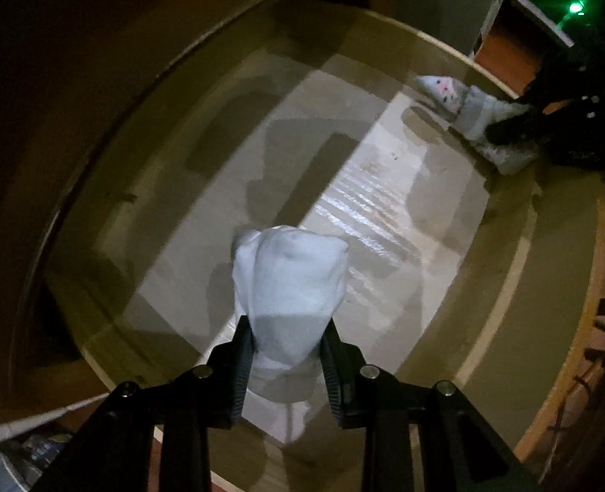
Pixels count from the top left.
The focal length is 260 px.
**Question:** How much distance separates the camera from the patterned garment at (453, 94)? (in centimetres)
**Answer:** I'd estimate 16.5 cm.

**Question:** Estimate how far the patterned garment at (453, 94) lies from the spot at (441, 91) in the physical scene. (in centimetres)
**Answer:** About 1.1 cm.

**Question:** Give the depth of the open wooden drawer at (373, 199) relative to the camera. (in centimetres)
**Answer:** It's roughly 21.1 cm from the lens.

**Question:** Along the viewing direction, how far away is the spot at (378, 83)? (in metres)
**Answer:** 0.231 m.

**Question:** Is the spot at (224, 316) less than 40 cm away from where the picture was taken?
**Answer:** Yep

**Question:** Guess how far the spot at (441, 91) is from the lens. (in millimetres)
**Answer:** 167 mm, roughly.

